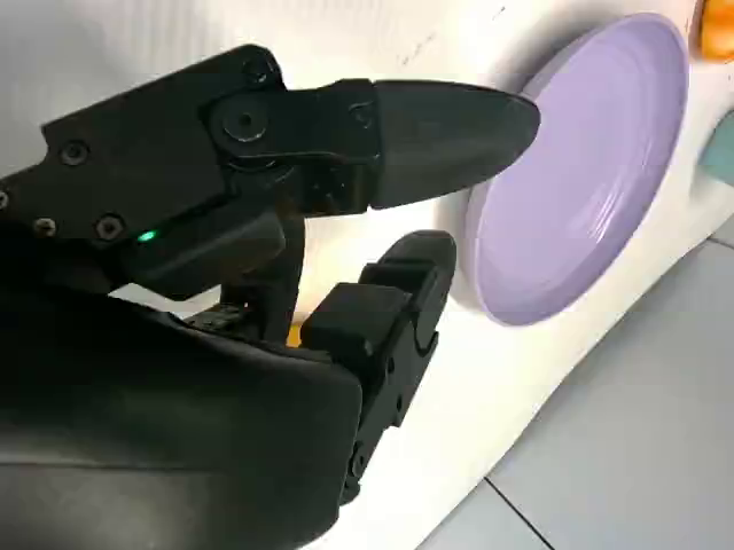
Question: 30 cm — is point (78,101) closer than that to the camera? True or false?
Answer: true

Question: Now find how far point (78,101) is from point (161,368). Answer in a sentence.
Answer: The 3D distance between point (161,368) and point (78,101) comes to 12.6 cm.

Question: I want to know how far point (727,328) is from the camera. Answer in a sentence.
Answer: From where the picture was taken, point (727,328) is about 48.6 cm away.

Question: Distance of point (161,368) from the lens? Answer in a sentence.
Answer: The distance between the lens and point (161,368) is 5.4 cm.

